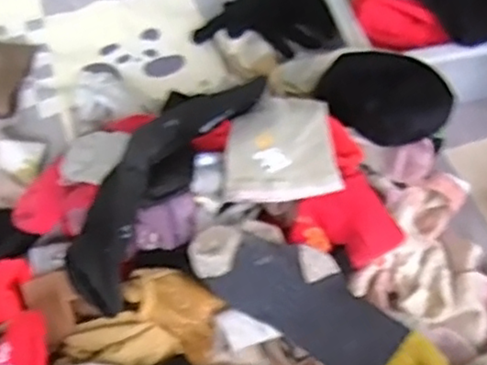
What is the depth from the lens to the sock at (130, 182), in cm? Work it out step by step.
Edge pixels: (258, 77), (102, 315)
Physical span across the view ≈ 23.0 cm
Span in the image = √((258 − 102)² + (315 − 77)²) = 285 px
Focal length ≈ 660 px
Depth = focal length × physical span / span in the image = 660 × 23.0 / 285 = 53.3 cm
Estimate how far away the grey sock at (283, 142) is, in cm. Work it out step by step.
Edge pixels: (224, 179), (343, 179)
Physical span across the view ≈ 10.0 cm
Span in the image = 343 − 224 = 119 px
Depth = focal length × physical span / span in the image = 660 × 10.0 / 119 = 55.5 cm
